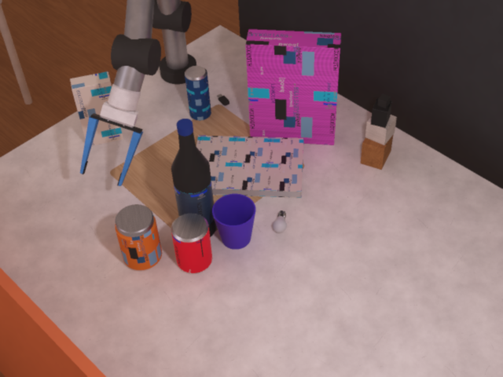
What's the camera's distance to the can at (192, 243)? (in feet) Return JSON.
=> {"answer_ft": 4.8}
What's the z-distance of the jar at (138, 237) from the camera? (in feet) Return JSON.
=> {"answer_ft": 4.9}
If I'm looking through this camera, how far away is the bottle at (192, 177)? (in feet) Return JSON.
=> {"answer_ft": 4.8}
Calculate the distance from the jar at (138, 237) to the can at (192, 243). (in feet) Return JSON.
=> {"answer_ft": 0.3}
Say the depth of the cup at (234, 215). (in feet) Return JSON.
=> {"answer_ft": 5.3}
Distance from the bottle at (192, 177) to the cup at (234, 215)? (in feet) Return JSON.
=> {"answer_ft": 0.6}
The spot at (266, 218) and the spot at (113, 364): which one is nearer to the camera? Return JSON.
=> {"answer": "spot at (113, 364)"}
